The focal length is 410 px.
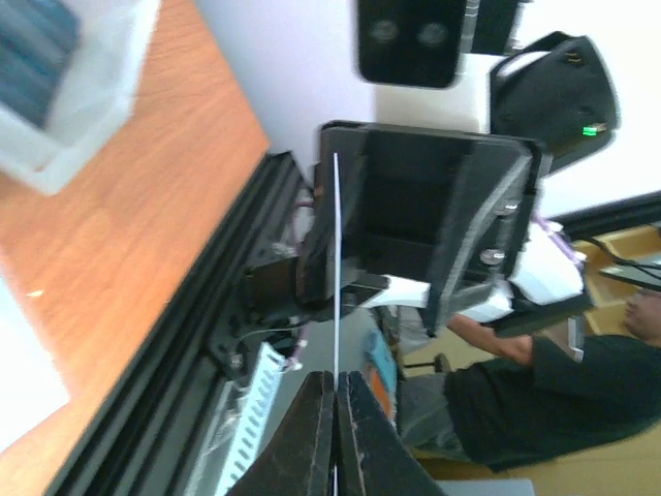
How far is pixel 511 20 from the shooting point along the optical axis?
0.463 feet

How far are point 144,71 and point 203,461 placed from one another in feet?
1.174

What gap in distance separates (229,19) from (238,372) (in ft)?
1.571

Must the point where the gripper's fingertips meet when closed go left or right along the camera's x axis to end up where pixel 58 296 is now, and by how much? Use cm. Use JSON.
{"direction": "left", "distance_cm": 17.2}

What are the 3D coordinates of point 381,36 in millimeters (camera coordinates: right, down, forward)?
(21, -80, 152)

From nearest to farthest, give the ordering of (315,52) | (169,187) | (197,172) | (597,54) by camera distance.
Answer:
(597,54) → (169,187) → (197,172) → (315,52)

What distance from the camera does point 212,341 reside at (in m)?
0.364

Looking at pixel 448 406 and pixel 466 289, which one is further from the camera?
pixel 448 406

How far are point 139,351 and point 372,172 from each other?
230mm

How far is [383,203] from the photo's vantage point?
0.184 m

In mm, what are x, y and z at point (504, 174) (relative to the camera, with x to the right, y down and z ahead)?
(62, -26, 140)

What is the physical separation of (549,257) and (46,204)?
428mm

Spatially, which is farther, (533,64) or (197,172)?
(197,172)

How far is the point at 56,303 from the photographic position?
0.824 ft

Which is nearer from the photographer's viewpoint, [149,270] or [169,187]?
[149,270]

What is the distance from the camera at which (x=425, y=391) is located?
4.651 ft

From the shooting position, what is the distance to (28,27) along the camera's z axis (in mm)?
261

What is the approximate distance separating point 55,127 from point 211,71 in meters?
0.302

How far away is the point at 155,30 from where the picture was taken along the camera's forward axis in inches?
16.62

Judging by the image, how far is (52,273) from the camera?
0.254 metres

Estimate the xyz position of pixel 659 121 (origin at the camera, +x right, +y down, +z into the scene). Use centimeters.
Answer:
(46.1, -17.7, 55.5)

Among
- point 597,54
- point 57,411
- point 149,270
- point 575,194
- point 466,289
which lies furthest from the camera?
point 575,194

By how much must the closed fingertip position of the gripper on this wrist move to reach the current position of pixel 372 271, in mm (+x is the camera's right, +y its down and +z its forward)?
(21, -24, 102)

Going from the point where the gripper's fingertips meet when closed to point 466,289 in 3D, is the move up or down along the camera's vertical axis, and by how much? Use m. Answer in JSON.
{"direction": "up", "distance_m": 0.019}

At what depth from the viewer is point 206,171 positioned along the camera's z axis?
1.454ft

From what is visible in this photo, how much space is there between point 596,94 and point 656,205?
0.549 m

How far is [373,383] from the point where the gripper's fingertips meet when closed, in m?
0.670
